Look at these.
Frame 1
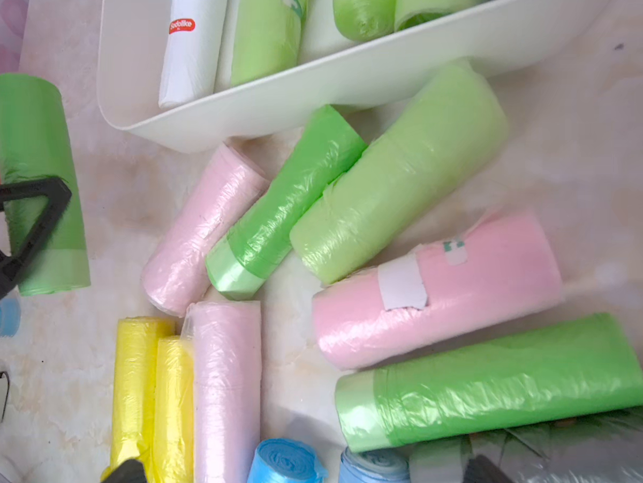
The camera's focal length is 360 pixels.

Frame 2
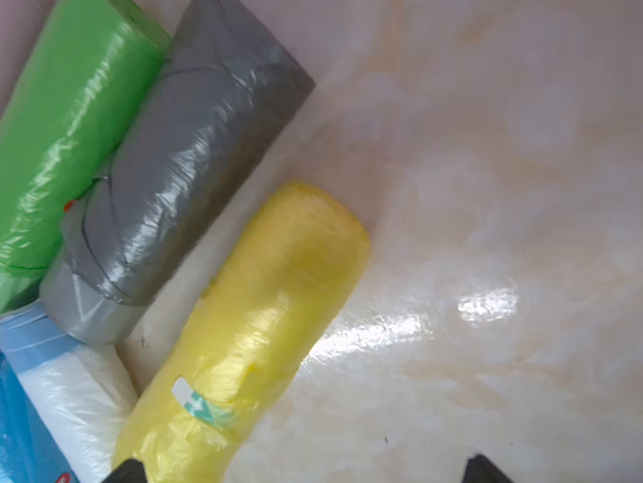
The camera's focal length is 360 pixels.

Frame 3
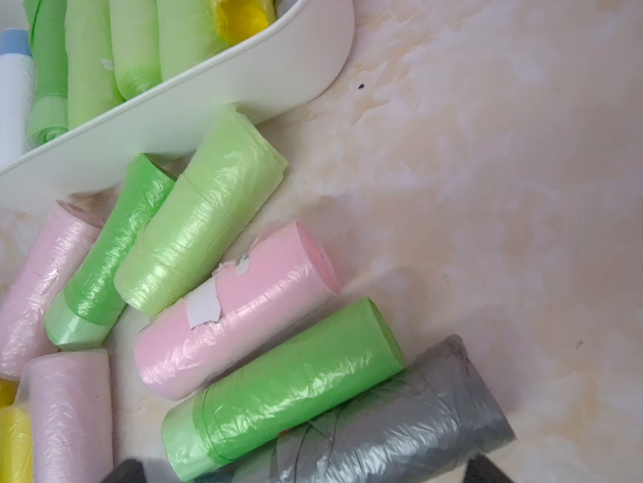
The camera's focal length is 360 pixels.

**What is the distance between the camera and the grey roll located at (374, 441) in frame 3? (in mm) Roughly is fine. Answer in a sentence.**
From where the picture was taken, the grey roll located at (374, 441) in frame 3 is about 168 mm away.

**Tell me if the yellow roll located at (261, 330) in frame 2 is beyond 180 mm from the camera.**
Nope.

